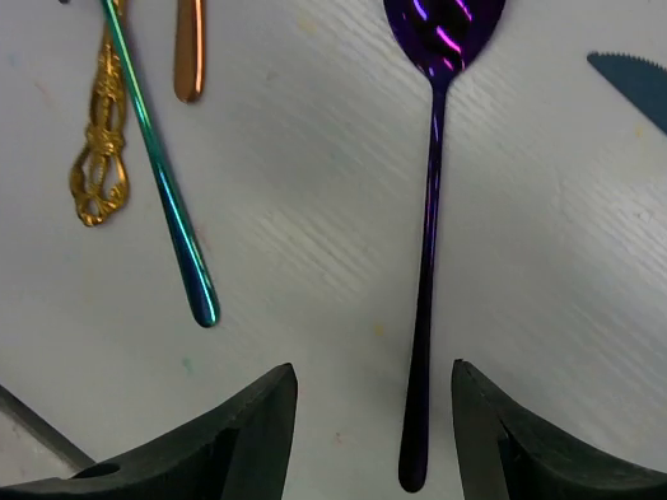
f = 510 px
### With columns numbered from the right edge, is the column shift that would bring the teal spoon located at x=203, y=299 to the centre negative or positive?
negative

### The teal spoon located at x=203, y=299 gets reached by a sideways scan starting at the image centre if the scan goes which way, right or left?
left

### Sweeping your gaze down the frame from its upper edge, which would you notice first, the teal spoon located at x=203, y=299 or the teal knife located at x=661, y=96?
the teal knife

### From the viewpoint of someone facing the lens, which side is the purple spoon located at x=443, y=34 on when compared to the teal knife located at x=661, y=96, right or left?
right

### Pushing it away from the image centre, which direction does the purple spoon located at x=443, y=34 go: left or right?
right

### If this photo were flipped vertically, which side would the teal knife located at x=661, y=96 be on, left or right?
right

